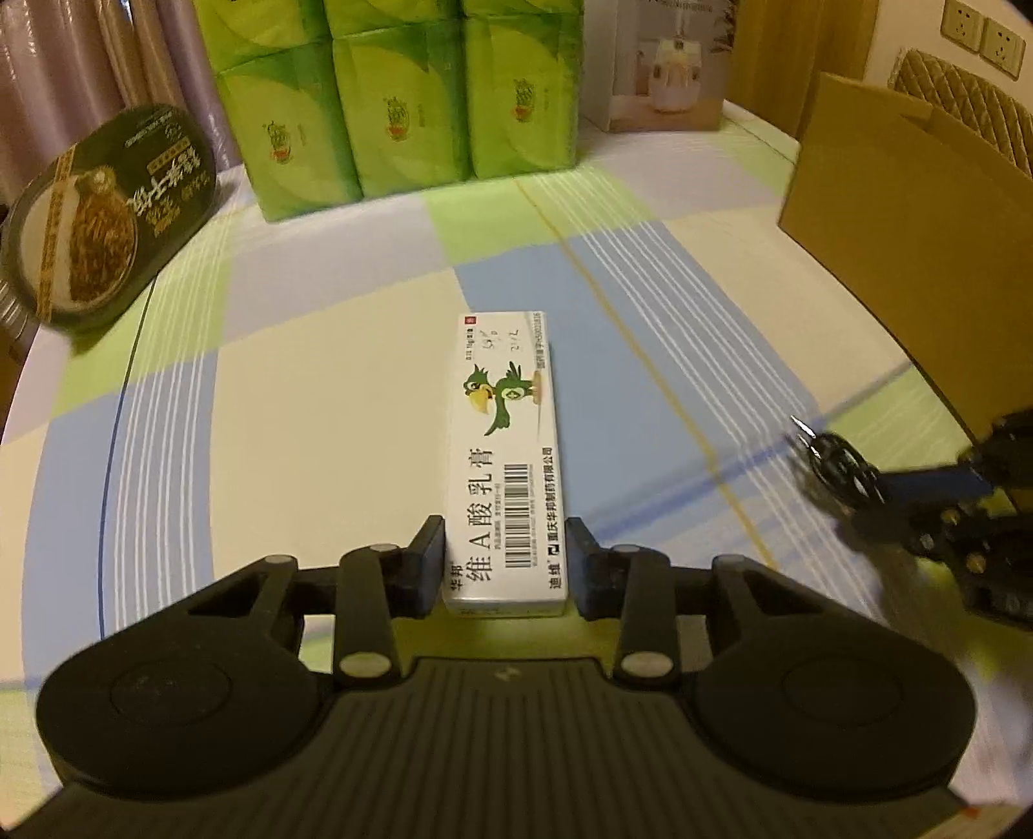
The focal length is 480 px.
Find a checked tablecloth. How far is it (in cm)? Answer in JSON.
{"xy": [322, 401], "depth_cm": 21.6}
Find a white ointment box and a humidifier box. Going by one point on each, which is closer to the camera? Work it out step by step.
White ointment box: at (504, 462), depth ≈ 16.4 cm
Humidifier box: at (671, 65), depth ≈ 33.4 cm
Compare the depths: 16.4 < 33.4
Closer to the camera: white ointment box
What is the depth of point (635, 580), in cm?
8.9
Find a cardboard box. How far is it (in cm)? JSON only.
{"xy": [904, 245], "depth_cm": 20.1}
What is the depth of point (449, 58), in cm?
24.9
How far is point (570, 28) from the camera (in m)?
0.243
